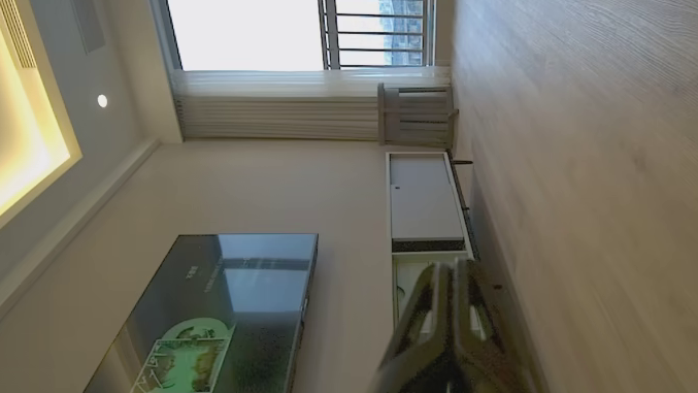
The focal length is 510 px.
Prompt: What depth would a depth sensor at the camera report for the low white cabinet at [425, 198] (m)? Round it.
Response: 2.5 m.

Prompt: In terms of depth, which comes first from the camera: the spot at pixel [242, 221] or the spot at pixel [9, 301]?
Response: The spot at pixel [9, 301].

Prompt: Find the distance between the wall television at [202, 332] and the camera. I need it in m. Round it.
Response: 2.3 m.

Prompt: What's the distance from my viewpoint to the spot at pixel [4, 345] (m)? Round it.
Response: 2.6 m.

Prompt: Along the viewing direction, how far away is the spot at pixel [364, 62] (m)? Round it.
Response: 4.5 m.

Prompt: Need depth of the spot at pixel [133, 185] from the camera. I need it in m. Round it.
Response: 3.9 m.

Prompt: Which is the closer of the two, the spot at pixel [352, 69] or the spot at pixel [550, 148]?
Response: The spot at pixel [550, 148].

